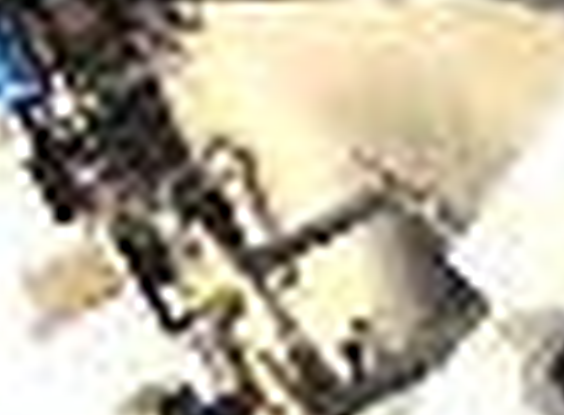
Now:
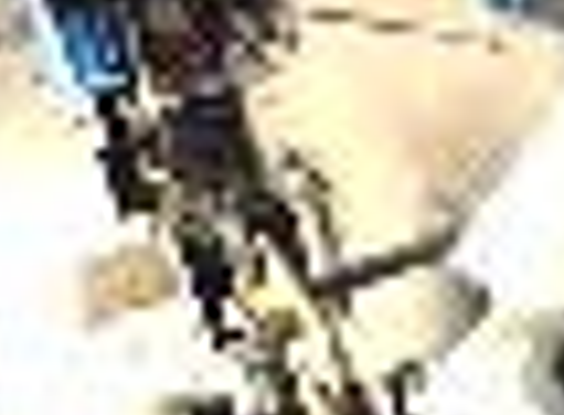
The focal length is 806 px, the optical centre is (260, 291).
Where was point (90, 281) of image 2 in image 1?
[36, 291]
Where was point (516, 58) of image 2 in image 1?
[407, 16]
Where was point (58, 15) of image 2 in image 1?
out of view
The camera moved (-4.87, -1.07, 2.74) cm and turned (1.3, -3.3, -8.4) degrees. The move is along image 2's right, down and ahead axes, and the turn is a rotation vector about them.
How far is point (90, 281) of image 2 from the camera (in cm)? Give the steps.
Match in image 1: (36, 291)
Lens distortion: small
Corrected for the turn = (36, 291) rotated by (-1.3, 3.3, 8.4) degrees = (86, 280)
Parallax in x = 86 - 90 = -4 px, too small to triangulate
Estimated depth ≈ 589.4 cm
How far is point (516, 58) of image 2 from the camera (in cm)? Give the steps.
Match in image 1: (407, 16)
Lens distortion: too large to triangulate
Estimated depth ≈ 216.5 cm
